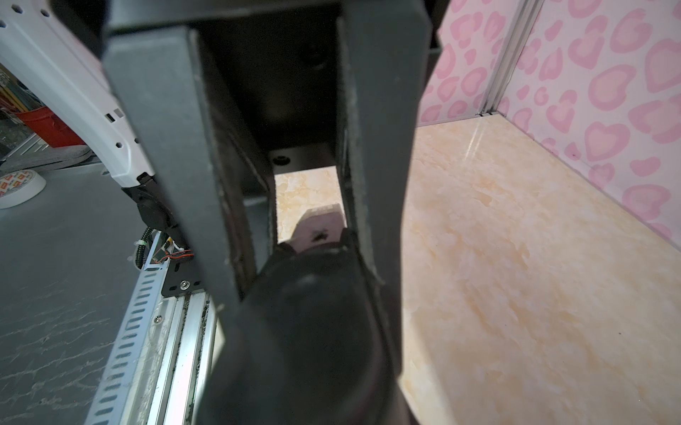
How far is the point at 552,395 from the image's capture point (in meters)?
0.263

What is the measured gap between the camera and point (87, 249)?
0.417 metres

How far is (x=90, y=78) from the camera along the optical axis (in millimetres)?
245

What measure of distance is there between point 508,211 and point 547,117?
308mm

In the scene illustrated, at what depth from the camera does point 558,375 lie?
274mm

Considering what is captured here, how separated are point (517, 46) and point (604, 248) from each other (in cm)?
49.4

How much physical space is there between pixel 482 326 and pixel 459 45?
2.014 ft

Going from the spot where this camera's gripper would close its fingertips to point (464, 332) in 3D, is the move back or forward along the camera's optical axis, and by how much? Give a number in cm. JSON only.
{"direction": "forward", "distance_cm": 21.4}

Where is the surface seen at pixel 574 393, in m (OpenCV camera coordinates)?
(0.261, 0.188, 0.263)

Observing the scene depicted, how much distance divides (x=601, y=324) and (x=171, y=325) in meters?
0.570

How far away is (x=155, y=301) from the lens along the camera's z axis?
0.350m

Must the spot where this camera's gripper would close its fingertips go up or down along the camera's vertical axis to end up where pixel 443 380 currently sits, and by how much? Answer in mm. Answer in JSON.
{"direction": "down", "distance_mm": 132}

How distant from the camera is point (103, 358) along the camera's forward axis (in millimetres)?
306

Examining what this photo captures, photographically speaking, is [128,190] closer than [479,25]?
Yes

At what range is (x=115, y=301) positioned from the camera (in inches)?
13.92

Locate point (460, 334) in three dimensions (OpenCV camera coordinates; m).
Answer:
(0.156, 0.147, 0.307)

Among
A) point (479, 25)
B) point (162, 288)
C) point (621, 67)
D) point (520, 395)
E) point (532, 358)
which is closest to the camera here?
point (520, 395)

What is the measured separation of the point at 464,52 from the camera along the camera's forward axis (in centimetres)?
60.9

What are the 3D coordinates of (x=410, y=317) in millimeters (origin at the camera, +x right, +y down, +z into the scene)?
(97, 133, 323)

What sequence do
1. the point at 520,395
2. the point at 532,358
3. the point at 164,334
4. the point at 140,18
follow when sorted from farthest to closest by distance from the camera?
the point at 164,334
the point at 532,358
the point at 520,395
the point at 140,18

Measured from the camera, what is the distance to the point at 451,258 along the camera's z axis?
1.239ft

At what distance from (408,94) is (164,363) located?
395mm

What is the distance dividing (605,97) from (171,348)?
2.732ft

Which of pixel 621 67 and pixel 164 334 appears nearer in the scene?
pixel 164 334

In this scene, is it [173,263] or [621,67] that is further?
[621,67]

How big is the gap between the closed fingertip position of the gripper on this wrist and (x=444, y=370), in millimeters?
259

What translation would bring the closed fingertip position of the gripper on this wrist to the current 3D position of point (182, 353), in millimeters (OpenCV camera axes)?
(-200, 120, 213)
